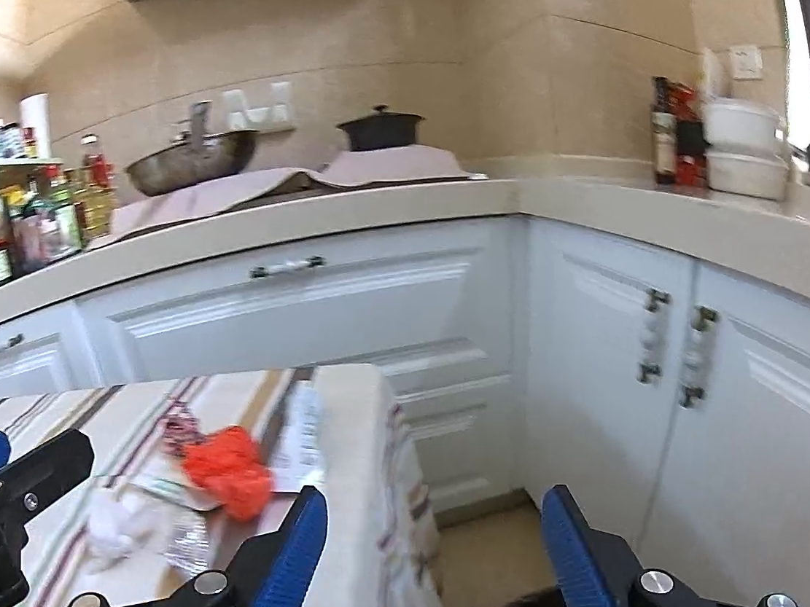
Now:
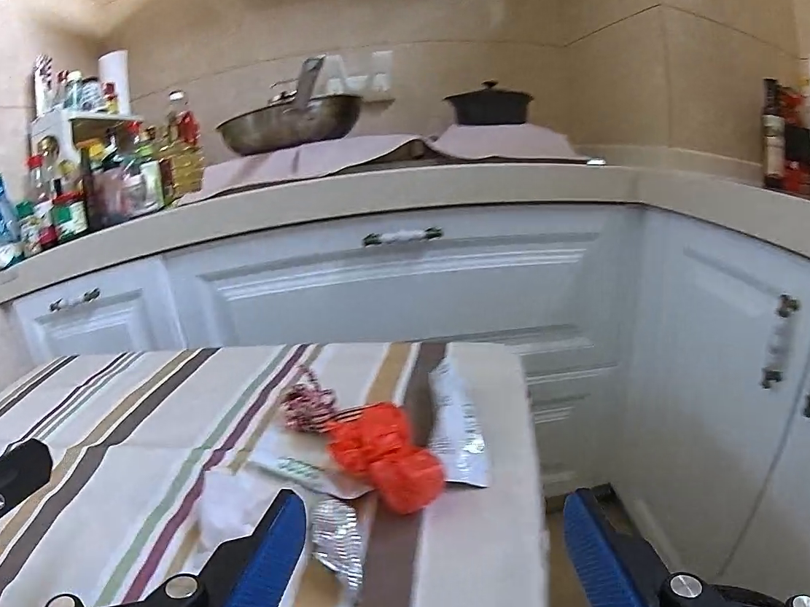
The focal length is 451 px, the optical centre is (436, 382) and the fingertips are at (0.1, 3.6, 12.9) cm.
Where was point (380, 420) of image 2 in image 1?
[226, 442]
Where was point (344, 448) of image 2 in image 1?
[194, 467]
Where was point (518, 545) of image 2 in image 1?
[336, 545]
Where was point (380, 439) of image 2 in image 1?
[220, 459]
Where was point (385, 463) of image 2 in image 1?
[222, 478]
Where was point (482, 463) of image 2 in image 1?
[315, 474]
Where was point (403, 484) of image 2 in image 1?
[233, 495]
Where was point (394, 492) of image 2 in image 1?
[231, 503]
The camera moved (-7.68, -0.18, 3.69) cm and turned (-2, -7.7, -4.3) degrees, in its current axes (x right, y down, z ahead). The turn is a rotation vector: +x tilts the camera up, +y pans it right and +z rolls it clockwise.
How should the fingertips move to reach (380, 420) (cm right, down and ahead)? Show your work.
In image 1: (226, 442)
Lens distortion: too large to triangulate
Depth ≈ 27.2 cm
Right of the camera = (x − centre x) × depth ÷ focal length = (380 − 436) × 27.2 ÷ 451 = -3.4 cm
Down from the camera = (y − centre y) × depth ÷ focal length = (420 − 382) × 27.2 ÷ 451 = 2.3 cm
Offset = (right, down, depth) − fingertips = (-3.4, 2.3, 27.2) − (0.1, 3.6, 12.9) = (-3.5, -1.3, 14.3) cm
Between the fingers? no
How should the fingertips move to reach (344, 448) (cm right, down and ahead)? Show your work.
In image 1: (194, 467)
Lens distortion: too large to triangulate
Depth ≈ 25.7 cm
Right of the camera = (x − centre x) × depth ÷ focal length = (344 − 436) × 25.7 ÷ 451 = -5.2 cm
Down from the camera = (y − centre y) × depth ÷ focal length = (448 − 382) × 25.7 ÷ 451 = 3.8 cm
Offset = (right, down, depth) − fingertips = (-5.2, 3.8, 25.7) − (0.1, 3.6, 12.9) = (-5.3, 0.2, 12.8) cm
Between the fingers? no
